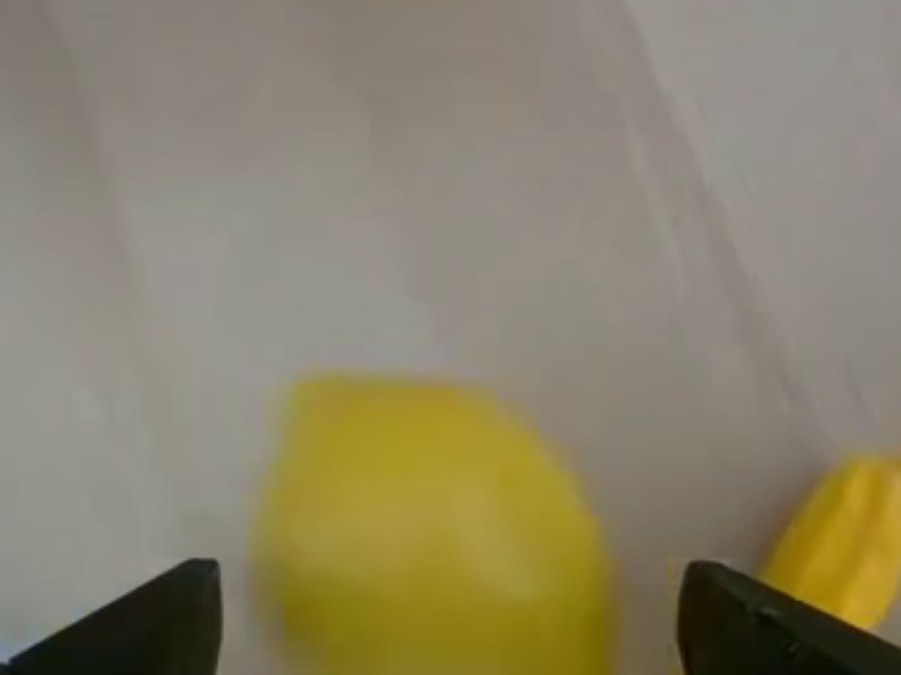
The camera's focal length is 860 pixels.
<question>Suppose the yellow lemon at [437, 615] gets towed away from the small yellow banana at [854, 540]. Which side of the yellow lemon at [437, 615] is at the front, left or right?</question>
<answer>Left.</answer>
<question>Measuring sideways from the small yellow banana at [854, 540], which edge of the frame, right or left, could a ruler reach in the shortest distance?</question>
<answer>Right.</answer>
